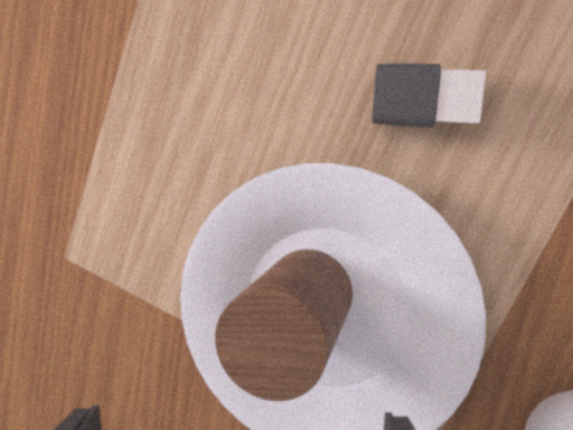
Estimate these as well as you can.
**Which is closer: the surface at x=303, y=125, the surface at x=321, y=356?**
The nearer one is the surface at x=321, y=356.

**From the camera's point of view, which is nearer: the plug at x=425, y=95 or the plate at x=394, y=307?**
the plug

**What distance separates the cylinder at x=284, y=326 from the camera in inches?**
Approximately 7.0 in.

**distance from camera to the surface at x=413, y=261 in inches?**
Looks like 8.8 in.

